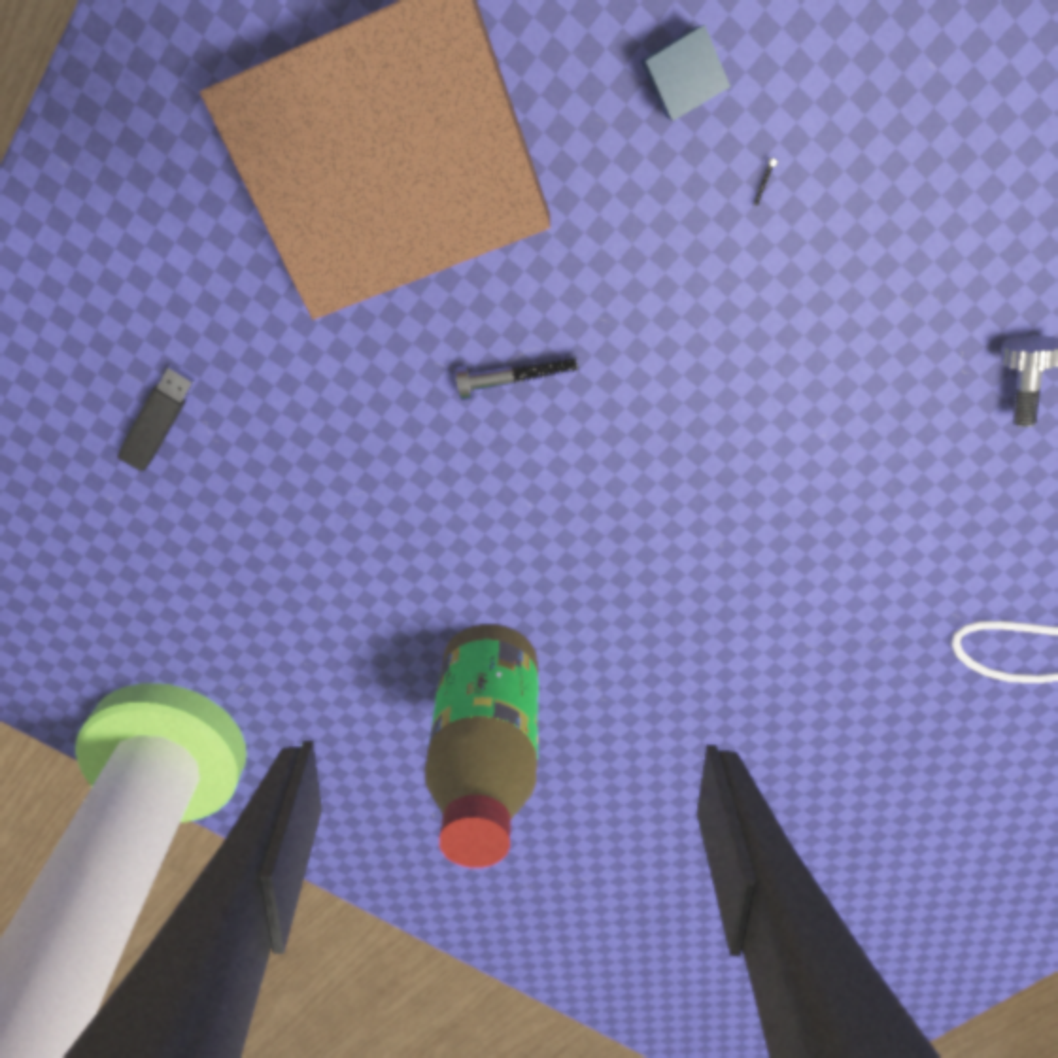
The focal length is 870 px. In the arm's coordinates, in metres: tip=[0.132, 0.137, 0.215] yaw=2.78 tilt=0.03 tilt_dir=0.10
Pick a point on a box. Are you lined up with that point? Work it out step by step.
Box: at (382, 152)
Going straight down, the gripper lands at: (534, 267)
Error right in the picture ≈ -0.056 m
Error up in the picture ≈ 0.048 m
Picture right, in the arm's axes = (cos(yaw), sin(yaw)) = (cos(2.78), sin(2.78)) = (-0.935, 0.354)
Picture up, in the arm's axes = (-sin(yaw), cos(yaw)) = (-0.354, -0.935)
Move = error right × picture right + error up × picture up = -0.056 × (-0.935, 0.354) + 0.048 × (-0.354, -0.935) = (0.035, -0.065) m
Target = tip + move = (0.132, 0.137) + (0.035, -0.065) = (0.167, 0.072) m
Distance to move = √(0.035² + (-0.065)²) = 0.074 m
Lined up (within 0.02 m)? 0.074 ≥ 0.02, so no
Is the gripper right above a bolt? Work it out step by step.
Bolt: at (509, 375)
Going straight down, the gripper lands at: (534, 267)
Error right in the picture ≈ -0.010 m
Error up in the picture ≈ -0.044 m
Picture right, in the arm's axes = (cos(yaw), sin(yaw)) = (cos(2.78), sin(2.78)) = (-0.935, 0.354)
Picture up, in the arm's axes = (-sin(yaw), cos(yaw)) = (-0.354, -0.935)
Move = error right × picture right + error up × picture up = -0.010 × (-0.935, 0.354) + (-0.044) × (-0.354, -0.935) = (0.025, 0.038) m
Target = tip + move = (0.132, 0.137) + (0.025, 0.038) = (0.157, 0.175) m
Distance to move = √(0.025² + 0.038²) = 0.045 m
Lined up (within 0.02 m)? 0.045 ≥ 0.02, so no
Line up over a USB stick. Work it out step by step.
USB stick: at (155, 420)
Going straight down, the gripper lands at: (534, 267)
Error right in the picture ≈ -0.173 m
Error up in the picture ≈ -0.070 m
Picture right, in the arm's axes = (cos(yaw), sin(yaw)) = (cos(2.78), sin(2.78)) = (-0.935, 0.354)
Picture up, in the arm's axes = (-sin(yaw), cos(yaw)) = (-0.354, -0.935)
Move = error right × picture right + error up × picture up = -0.173 × (-0.935, 0.354) + (-0.070) × (-0.354, -0.935) = (0.187, 0.004) m
Target = tip + move = (0.132, 0.137) + (0.187, 0.004) = (0.319, 0.141) m
Distance to move = √(0.187² + 0.004²) = 0.187 m
Lined up to begin with (within 0.02 m)? 0.187 ≥ 0.02, so no
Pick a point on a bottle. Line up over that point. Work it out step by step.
Bottle: at (482, 741)
Going straight down, the gripper lands at: (534, 267)
Error right in the picture ≈ -0.019 m
Error up in the picture ≈ -0.187 m
Picture right, in the arm's axes = (cos(yaw), sin(yaw)) = (cos(2.78), sin(2.78)) = (-0.935, 0.354)
Picture up, in the arm's axes = (-sin(yaw), cos(yaw)) = (-0.354, -0.935)
Move = error right × picture right + error up × picture up = -0.019 × (-0.935, 0.354) + (-0.187) × (-0.354, -0.935) = (0.084, 0.168) m
Target = tip + move = (0.132, 0.137) + (0.084, 0.168) = (0.216, 0.305) m
Distance to move = √(0.084² + 0.168²) = 0.188 m
Lined up to begin with (within 0.02 m)? 0.188 ≥ 0.02, so no
